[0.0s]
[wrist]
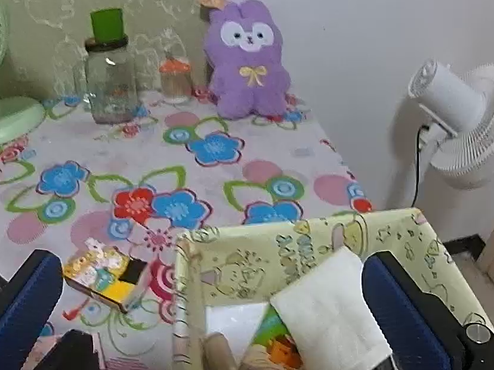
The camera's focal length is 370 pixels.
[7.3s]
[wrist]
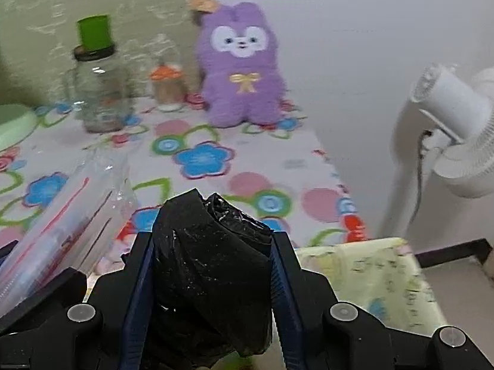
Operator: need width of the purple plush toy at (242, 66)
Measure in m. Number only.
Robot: 0.12
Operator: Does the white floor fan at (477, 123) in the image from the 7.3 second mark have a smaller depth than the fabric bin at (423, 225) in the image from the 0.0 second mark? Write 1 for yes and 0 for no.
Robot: 0
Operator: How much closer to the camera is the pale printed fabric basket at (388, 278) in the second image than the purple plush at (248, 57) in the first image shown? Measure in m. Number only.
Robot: 0.34
